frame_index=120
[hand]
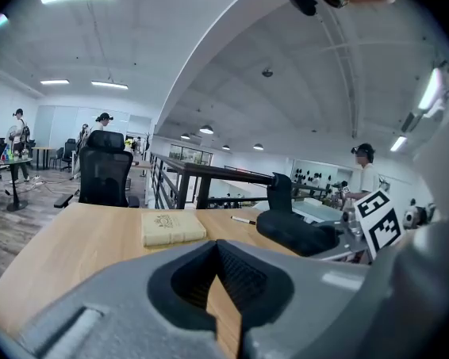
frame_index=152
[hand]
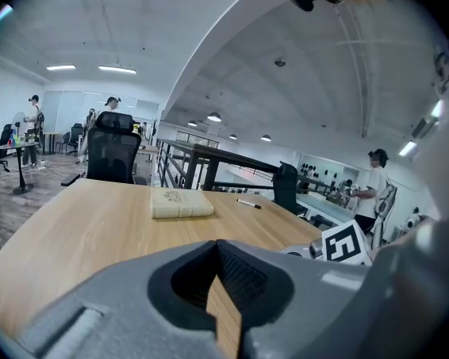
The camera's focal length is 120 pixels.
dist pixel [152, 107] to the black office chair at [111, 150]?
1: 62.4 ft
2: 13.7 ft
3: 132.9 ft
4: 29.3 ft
2
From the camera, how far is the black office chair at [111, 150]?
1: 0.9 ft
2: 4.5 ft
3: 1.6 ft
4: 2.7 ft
4
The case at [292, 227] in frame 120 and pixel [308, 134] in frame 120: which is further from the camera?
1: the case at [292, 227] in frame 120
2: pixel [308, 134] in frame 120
2
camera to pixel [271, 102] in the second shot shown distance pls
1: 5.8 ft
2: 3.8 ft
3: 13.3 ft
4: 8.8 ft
3
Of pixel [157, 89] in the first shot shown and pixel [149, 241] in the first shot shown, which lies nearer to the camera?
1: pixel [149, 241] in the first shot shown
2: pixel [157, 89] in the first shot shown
1
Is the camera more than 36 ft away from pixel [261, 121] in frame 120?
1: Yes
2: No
2
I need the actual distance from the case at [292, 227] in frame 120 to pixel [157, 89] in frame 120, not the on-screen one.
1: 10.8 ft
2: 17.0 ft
2
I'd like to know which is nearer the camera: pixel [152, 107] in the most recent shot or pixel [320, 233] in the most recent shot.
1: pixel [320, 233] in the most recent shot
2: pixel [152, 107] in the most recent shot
1
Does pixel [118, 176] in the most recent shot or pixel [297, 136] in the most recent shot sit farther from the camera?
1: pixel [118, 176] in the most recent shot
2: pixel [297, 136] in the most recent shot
2
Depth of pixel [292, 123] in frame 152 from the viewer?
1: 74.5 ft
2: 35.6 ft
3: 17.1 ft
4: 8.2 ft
3
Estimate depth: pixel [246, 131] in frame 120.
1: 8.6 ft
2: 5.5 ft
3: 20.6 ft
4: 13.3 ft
3
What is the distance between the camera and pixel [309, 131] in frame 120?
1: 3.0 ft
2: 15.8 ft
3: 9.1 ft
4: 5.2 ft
2
